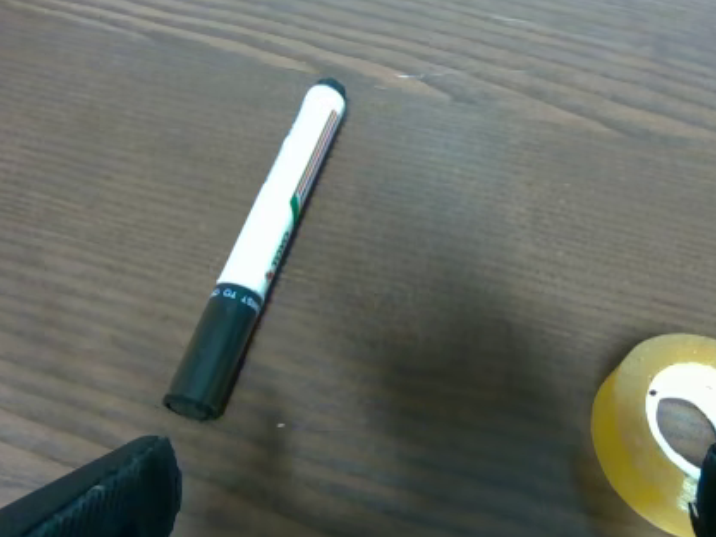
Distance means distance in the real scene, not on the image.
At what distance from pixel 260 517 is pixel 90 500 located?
0.274 ft

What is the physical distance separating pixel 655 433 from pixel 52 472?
165 millimetres

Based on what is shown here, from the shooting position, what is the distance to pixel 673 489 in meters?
0.136

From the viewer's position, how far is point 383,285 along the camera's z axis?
0.629 ft

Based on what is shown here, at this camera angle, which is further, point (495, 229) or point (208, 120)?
point (208, 120)

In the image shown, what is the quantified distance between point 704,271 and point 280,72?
0.194 metres

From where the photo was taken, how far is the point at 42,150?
22.7 cm

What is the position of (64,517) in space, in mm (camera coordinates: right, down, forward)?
(-36, 31, 73)

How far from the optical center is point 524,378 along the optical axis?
172mm

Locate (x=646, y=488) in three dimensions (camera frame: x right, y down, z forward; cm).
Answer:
(7.8, 5.9, 14.0)

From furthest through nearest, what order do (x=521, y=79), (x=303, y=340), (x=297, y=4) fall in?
(x=297, y=4)
(x=521, y=79)
(x=303, y=340)

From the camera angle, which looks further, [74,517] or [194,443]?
[194,443]

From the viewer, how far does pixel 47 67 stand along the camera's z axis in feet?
0.832

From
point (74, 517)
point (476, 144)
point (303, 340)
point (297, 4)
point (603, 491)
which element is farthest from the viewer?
point (297, 4)

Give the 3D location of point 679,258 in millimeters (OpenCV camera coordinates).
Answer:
(120, -4, 195)

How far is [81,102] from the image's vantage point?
0.794 ft

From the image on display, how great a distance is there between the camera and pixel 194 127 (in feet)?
0.766

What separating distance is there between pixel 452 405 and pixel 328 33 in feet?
0.617

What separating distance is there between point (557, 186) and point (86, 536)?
19.2 centimetres

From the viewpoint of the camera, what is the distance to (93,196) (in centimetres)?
21.5

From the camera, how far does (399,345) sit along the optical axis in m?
0.179

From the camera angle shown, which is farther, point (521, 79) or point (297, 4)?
point (297, 4)

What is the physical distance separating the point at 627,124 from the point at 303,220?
0.149 m
